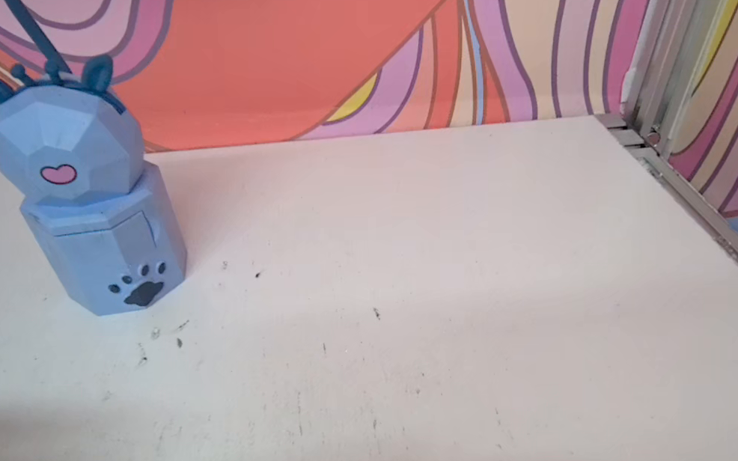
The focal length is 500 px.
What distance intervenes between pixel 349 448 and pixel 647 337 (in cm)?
15.8

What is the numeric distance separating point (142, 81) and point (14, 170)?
20.0 cm

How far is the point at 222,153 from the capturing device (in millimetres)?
399

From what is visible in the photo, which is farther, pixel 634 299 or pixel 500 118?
pixel 500 118

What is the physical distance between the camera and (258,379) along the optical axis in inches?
8.99

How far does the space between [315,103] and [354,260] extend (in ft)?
0.616

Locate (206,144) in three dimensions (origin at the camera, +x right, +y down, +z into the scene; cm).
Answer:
(-13.3, -6.3, 43.9)

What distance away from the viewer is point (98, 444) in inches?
8.06

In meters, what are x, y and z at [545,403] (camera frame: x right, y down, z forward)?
(0.079, 0.073, 0.213)

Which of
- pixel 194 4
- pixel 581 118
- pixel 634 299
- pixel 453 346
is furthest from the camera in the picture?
pixel 581 118

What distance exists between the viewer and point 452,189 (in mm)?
356

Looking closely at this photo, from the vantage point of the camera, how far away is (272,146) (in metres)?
0.406

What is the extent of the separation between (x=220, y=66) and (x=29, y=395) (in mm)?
270

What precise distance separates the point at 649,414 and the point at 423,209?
0.178 meters

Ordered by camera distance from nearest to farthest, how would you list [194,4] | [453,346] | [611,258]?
[453,346] → [611,258] → [194,4]

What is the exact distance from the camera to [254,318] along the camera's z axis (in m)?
0.260

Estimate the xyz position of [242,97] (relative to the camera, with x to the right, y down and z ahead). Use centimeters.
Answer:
(-10.1, -9.7, 43.2)

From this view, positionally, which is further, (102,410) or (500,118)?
(500,118)

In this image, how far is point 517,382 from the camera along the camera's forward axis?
8.76 inches

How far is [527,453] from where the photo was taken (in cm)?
19.4

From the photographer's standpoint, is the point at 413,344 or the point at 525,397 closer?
the point at 525,397

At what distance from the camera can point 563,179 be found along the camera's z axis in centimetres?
36.2

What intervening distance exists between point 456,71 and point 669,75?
18.2cm
